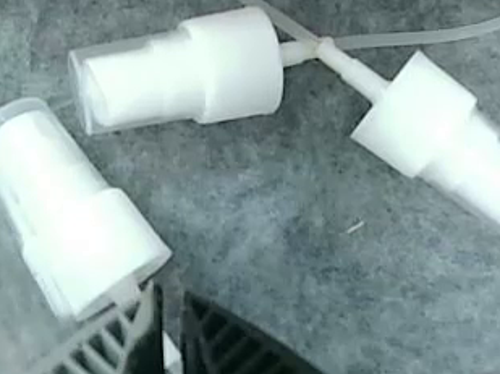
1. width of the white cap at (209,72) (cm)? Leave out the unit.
1.6
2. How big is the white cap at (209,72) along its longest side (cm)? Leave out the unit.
4.2
